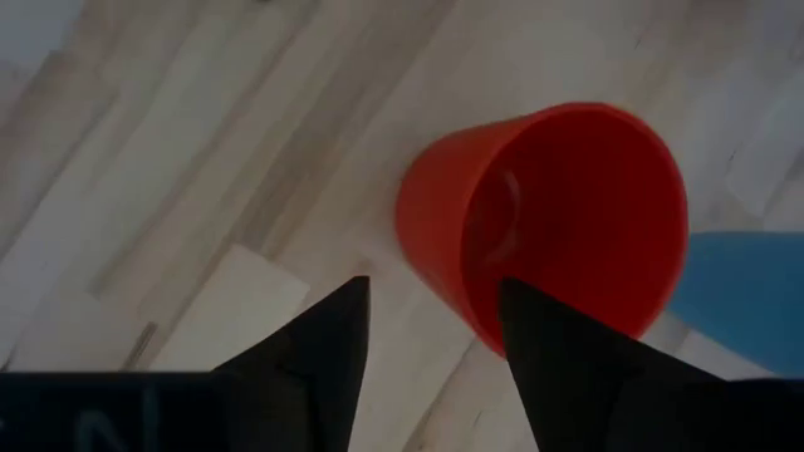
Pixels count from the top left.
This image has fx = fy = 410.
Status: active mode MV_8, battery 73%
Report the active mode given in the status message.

MV_8

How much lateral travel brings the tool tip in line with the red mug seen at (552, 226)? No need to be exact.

6 cm to the right.

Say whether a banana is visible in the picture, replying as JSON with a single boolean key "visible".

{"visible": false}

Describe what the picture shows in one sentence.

A red cup lies on its side on a light wood-look surface near dark gripper fingers, with part of a blue object at the right edge.

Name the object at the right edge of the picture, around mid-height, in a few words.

a blue cup-like object, partly in view

